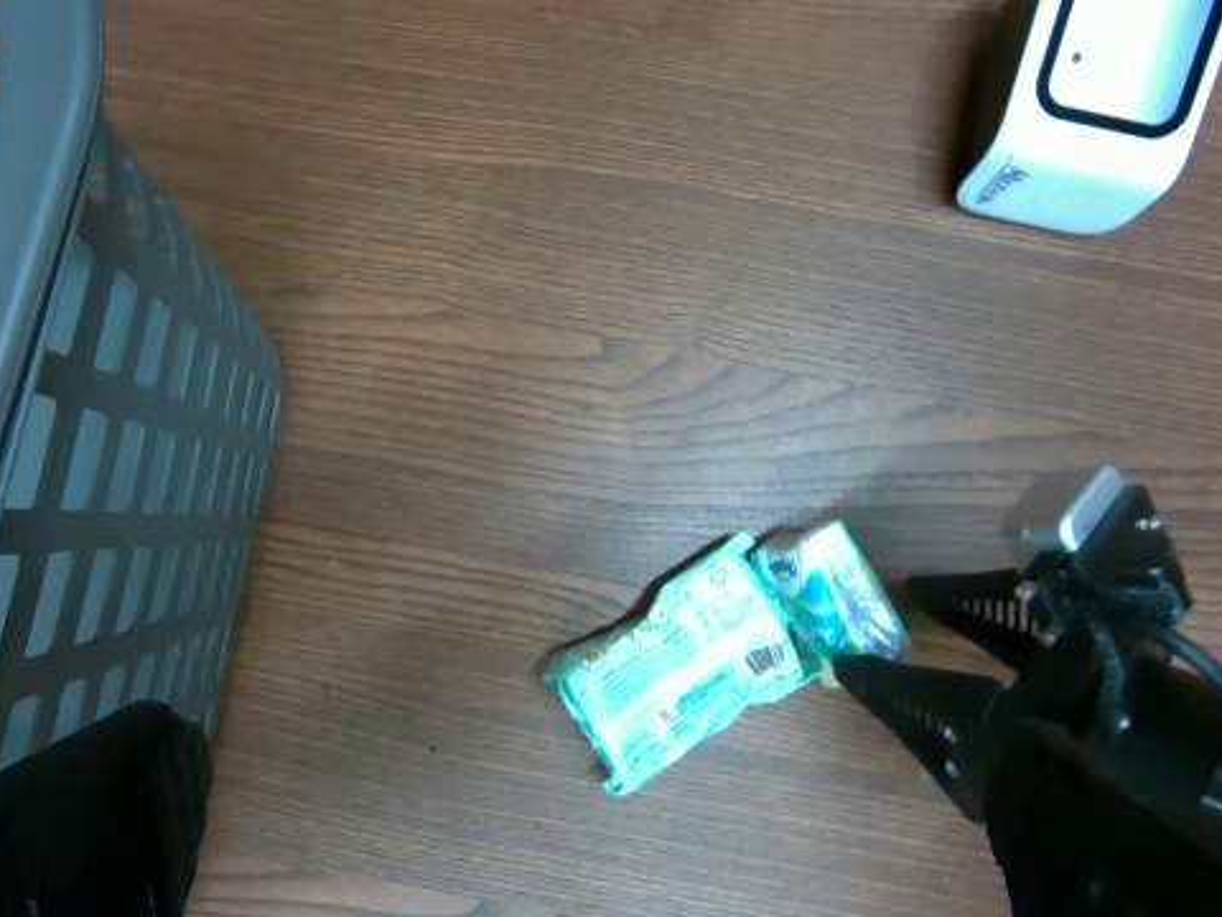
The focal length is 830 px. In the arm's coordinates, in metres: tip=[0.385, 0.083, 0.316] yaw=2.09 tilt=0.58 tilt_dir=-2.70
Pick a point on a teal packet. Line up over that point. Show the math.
Teal packet: pixel (655, 683)
Where the gripper would land: (557, 604)
Gap right in the image ≈ 0.046 m
Gap up in the image ≈ -0.034 m
Image right, in the arm's axes = (cos(yaw), sin(yaw)) = (cos(2.09), sin(2.09)) = (-0.496, 0.868)
Image up, in the arm's axes = (-sin(yaw), cos(yaw)) = (-0.868, -0.496)
Move = gap right * image right + gap up * image up = 0.046 * (-0.496, 0.868) + (-0.034) * (-0.868, -0.496) = (0.007, 0.057) m
Target = tip + move = (0.385, 0.083) + (0.007, 0.057) = (0.392, 0.140) m
Distance to move = sqrt(0.007^2 + 0.057^2) = 0.057 m
Lined up before the move (within 0.02 m)? 0.057 >= 0.02, so no
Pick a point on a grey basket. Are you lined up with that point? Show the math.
Grey basket: pixel (29, 368)
Where the gripper would land: (557, 604)
Gap right in the image ≈ -0.099 m
Gap up in the image ≈ 0.056 m
Image right, in the arm's axes = (cos(yaw), sin(yaw)) = (cos(2.09), sin(2.09)) = (-0.496, 0.868)
Image up, in the arm's axes = (-sin(yaw), cos(yaw)) = (-0.868, -0.496)
Move = gap right * image right + gap up * image up = -0.099 * (-0.496, 0.868) + 0.056 * (-0.868, -0.496) = (0.000, -0.114) m
Target = tip + move = (0.385, 0.083) + (0.000, -0.114) = (0.385, -0.031) m
Distance to move = sqrt(0.000^2 + (-0.114)^2) = 0.114 m
Lined up (within 0.02 m)? 0.114 >= 0.02, so no
